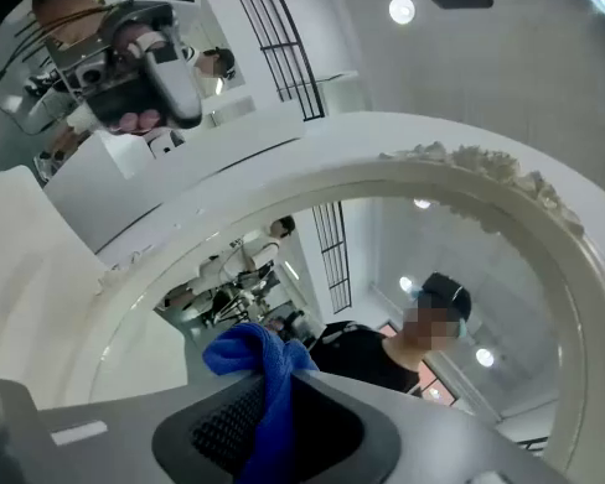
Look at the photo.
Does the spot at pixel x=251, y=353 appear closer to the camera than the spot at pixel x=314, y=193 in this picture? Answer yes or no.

yes

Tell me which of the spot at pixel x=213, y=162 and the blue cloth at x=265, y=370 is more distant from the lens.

That's the spot at pixel x=213, y=162.

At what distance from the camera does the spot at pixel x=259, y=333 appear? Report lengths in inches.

The spot at pixel x=259, y=333 sits about 4.0 in away.

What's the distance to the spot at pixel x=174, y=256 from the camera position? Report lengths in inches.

Estimated at 11.2 in.

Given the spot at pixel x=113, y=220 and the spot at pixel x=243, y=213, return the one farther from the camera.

The spot at pixel x=113, y=220, I'd say.

